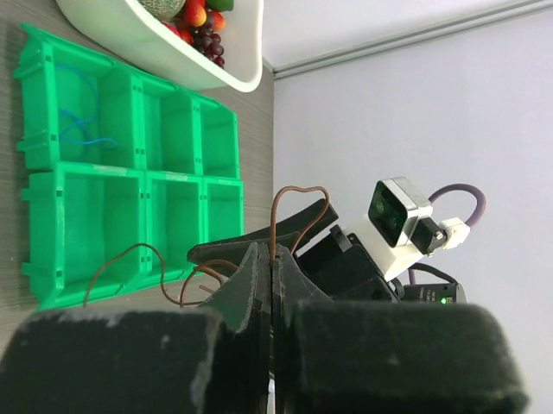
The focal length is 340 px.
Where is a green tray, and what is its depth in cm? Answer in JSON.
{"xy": [169, 211], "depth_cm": 60.0}
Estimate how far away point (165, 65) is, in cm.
53.7
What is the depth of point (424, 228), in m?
0.240
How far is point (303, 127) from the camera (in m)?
0.985
